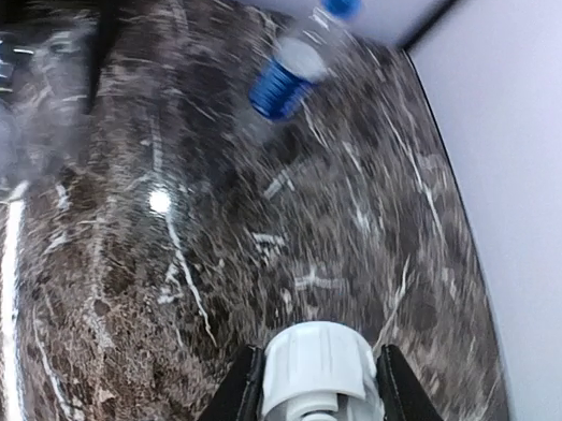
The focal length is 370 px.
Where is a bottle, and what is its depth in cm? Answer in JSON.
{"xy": [310, 46], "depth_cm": 33.6}
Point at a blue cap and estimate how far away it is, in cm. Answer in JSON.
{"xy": [341, 0], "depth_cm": 29.9}
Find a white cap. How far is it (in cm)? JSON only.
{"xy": [319, 379], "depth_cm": 7.6}
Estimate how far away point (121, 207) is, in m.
0.35
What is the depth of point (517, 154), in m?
0.58
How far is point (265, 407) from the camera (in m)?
0.07
